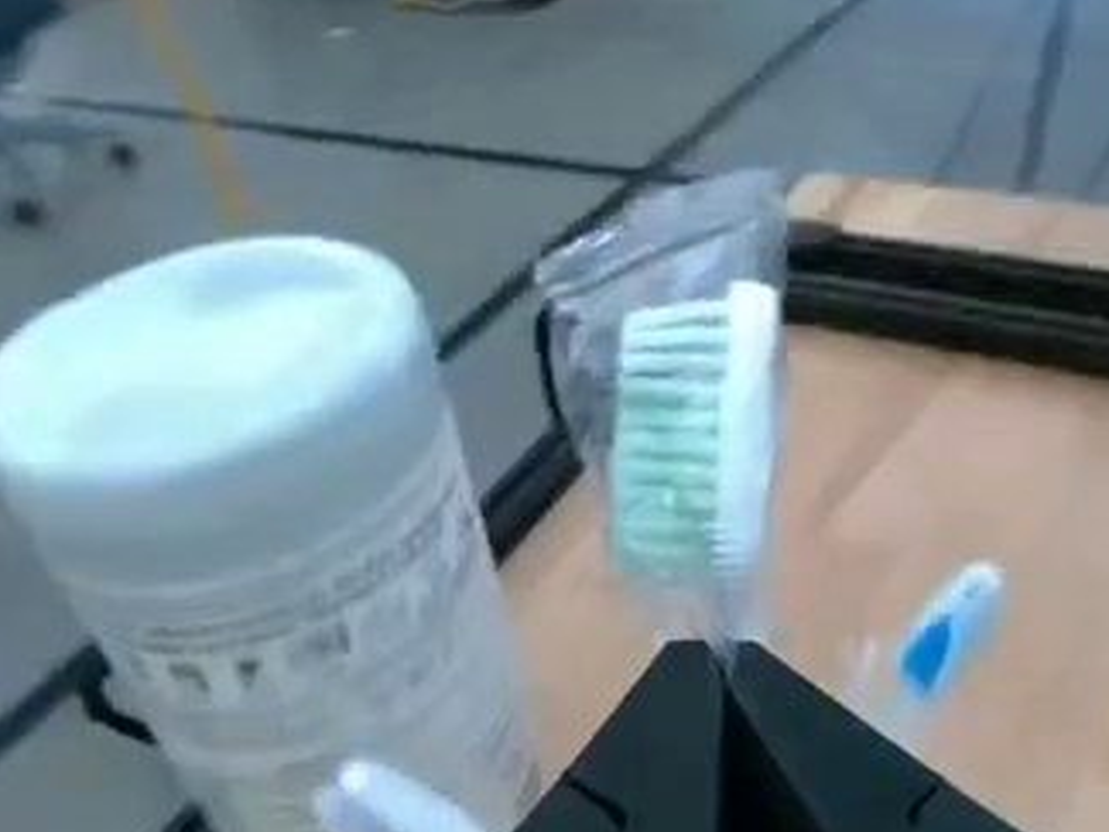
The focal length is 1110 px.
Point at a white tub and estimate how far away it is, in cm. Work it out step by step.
Position in the image: (296, 563)
Opposite edges: (112, 669), (470, 490)
Size in the image = √((470 - 112)² + (669 - 490)²) = 400 px
Actual size ≈ 9.5 cm
Distance = focal length × actual size / size in the image = 1110 × 9.5 / 400 = 26.4 cm
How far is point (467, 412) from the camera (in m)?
2.08
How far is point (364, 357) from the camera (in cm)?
24.7
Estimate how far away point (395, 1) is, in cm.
434.8
